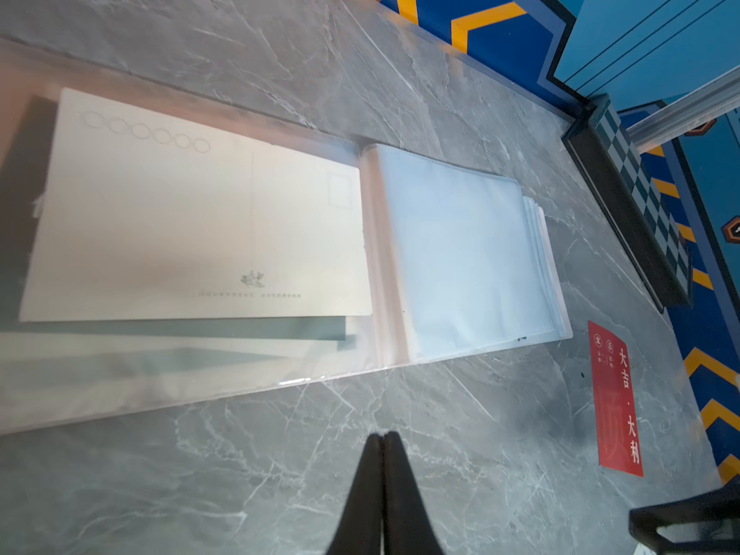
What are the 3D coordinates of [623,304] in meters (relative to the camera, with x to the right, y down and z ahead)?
(0.356, 0.035, 0.417)

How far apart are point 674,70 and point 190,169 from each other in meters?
0.703

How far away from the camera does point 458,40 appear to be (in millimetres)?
382

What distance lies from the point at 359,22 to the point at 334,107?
10.3 cm

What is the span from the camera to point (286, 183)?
0.179 metres

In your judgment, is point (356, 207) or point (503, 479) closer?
point (356, 207)

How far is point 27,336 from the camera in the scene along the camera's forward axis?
0.398 ft

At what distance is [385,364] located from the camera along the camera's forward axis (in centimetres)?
19.3

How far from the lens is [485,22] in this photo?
1.196 feet

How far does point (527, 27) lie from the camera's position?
375 millimetres

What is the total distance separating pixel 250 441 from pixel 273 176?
5.13 inches

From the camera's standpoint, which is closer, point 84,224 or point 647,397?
point 84,224

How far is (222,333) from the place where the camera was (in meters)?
0.145

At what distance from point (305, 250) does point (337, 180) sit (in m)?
0.053

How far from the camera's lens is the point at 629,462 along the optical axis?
326 mm

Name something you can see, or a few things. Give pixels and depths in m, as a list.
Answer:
- red card (617, 399): 0.344 m
- cream card (191, 216): 0.150 m
- photo album (471, 259): 0.247 m
- darker card (240, 329): 0.148 m

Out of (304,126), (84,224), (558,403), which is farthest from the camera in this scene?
(558,403)

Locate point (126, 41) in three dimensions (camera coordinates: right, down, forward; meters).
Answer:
(-0.132, -0.121, 0.174)
